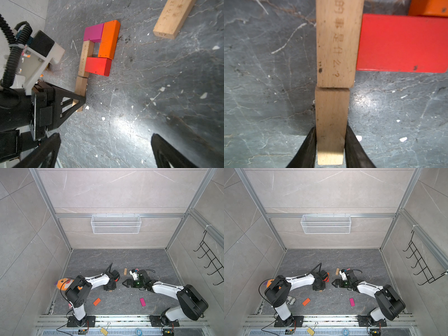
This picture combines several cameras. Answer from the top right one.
Q1. What's the distance from my viewpoint to the table seen at <247, 87>?
(A) 7.3 centimeters (B) 15.1 centimeters (C) 31.0 centimeters (D) 3.5 centimeters
A1. A

Q2. Of the red block seen at <400, 43> and the spot at pixel <313, 159>, which one is farther from the camera?
(A) the spot at pixel <313, 159> (B) the red block seen at <400, 43>
A2. A

Q3. Compute the depth of the tan block seen at <331, 116> in camera coordinates.
(A) 3.8 centimeters (B) 28.1 centimeters (C) 7.4 centimeters (D) 14.4 centimeters
A3. C

Q4. Give the depth of the orange block seen at <436, 7> relative to the camera.
(A) 3.2 centimeters (B) 2.0 centimeters (C) 8.1 centimeters (D) 5.1 centimeters
A4. D

Q5. What's the camera's distance to the spot at pixel <342, 90>?
(A) 13.8 centimeters (B) 58.8 centimeters (C) 28.5 centimeters (D) 6.7 centimeters
A5. D

Q6. Which one is more distant from the lens: the spot at pixel <277, 120> or the spot at pixel <267, 27>?
(A) the spot at pixel <277, 120> (B) the spot at pixel <267, 27>
A6. A

